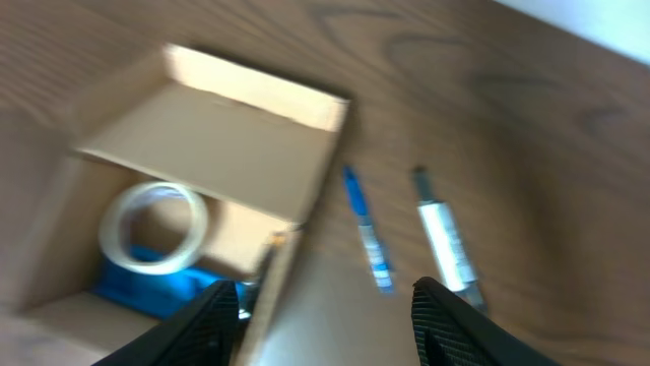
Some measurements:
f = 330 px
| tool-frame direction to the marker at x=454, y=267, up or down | down |
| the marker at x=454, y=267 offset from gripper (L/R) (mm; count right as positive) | 136 |
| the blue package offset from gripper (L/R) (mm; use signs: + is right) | -165 |
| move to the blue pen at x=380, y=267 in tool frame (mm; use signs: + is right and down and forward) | 61, 161, 213 |
